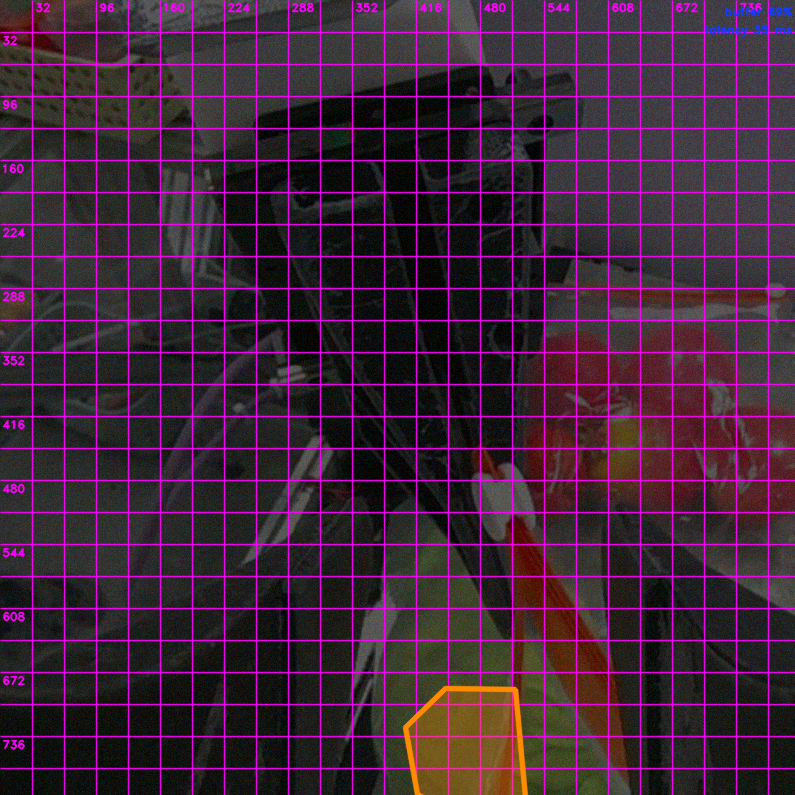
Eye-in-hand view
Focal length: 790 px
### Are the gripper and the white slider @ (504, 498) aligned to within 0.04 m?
yes

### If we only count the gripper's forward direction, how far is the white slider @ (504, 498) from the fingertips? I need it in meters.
Looks like 0.018 m.

